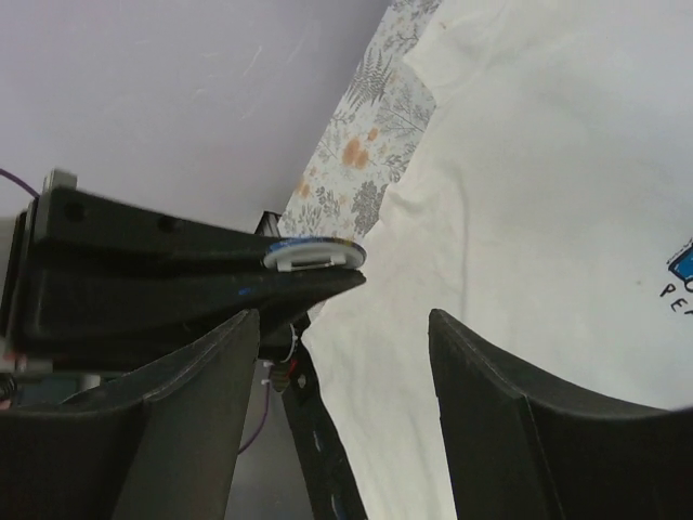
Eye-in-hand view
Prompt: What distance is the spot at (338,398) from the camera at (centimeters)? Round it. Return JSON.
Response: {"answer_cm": 55}

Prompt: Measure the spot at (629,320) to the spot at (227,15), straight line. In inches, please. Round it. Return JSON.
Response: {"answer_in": 26}

